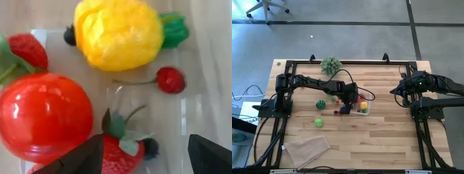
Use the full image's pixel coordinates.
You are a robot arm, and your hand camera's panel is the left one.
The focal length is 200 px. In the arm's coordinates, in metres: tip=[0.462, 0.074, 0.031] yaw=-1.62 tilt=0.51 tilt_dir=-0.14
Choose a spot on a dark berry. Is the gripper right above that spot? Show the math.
Dark berry: at (149, 148)
Where the gripper would land: (145, 143)
Error right in the image ≈ 0.004 m
Error up in the image ≈ -0.003 m
Image right, in the arm's axes = (cos(yaw), sin(yaw)) = (cos(-1.62), sin(-1.62)) = (-0.049, -0.999)
Image up, in the arm's axes = (-sin(yaw), cos(yaw)) = (0.999, -0.049)
Move = error right × image right + error up × image up = 0.004 × (-0.049, -0.999) + (-0.003) × (0.999, -0.049) = (-0.003, -0.004) m
Goal = tip + move = (0.462, 0.074) + (-0.003, -0.004) = (0.459, 0.070) m
Distance to move = √((-0.003)² + (-0.004)²) = 0.005 m
Lined up (within 0.02 m)? 0.005 < 0.02, so yes
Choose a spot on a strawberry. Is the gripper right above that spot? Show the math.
Strawberry: at (119, 153)
Where the gripper would land: (145, 143)
Error right in the image ≈ -0.018 m
Error up in the image ≈ -0.006 m
Image right, in the arm's axes = (cos(yaw), sin(yaw)) = (cos(-1.62), sin(-1.62)) = (-0.049, -0.999)
Image up, in the arm's axes = (-sin(yaw), cos(yaw)) = (0.999, -0.049)
Move = error right × image right + error up × image up = -0.018 × (-0.049, -0.999) + (-0.006) × (0.999, -0.049) = (-0.005, 0.018) m
Goal = tip + move = (0.462, 0.074) + (-0.005, 0.018) = (0.457, 0.092) m
Distance to move = √((-0.005)² + 0.018²) = 0.019 m
Lined up (within 0.02 m)? 0.019 < 0.02, so yes
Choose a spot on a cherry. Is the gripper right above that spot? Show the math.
Cherry: at (170, 80)
Where the gripper would land: (145, 143)
Error right in the image ≈ 0.021 m
Error up in the image ≈ 0.048 m
Image right, in the arm's axes = (cos(yaw), sin(yaw)) = (cos(-1.62), sin(-1.62)) = (-0.049, -0.999)
Image up, in the arm's axes = (-sin(yaw), cos(yaw)) = (0.999, -0.049)
Move = error right × image right + error up × image up = 0.021 × (-0.049, -0.999) + 0.048 × (0.999, -0.049) = (0.047, -0.023) m
Goal = tip + move = (0.462, 0.074) + (0.047, -0.023) = (0.509, 0.051) m
Distance to move = √(0.047² + (-0.023)²) = 0.052 m
Lined up (within 0.02 m)? 0.052 ≥ 0.02, so no
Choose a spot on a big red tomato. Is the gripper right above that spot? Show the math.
Big red tomato: at (41, 114)
Where the gripper would land: (145, 143)
Error right in the image ≈ -0.058 m
Error up in the image ≈ 0.016 m
Image right, in the arm's axes = (cos(yaw), sin(yaw)) = (cos(-1.62), sin(-1.62)) = (-0.049, -0.999)
Image up, in the arm's axes = (-sin(yaw), cos(yaw)) = (0.999, -0.049)
Move = error right × image right + error up × image up = -0.058 × (-0.049, -0.999) + 0.016 × (0.999, -0.049) = (0.019, 0.057) m
Goal = tip + move = (0.462, 0.074) + (0.019, 0.057) = (0.481, 0.131) m
Distance to move = √(0.019² + 0.057²) = 0.060 m
Lined up (within 0.02 m)? 0.060 ≥ 0.02, so no
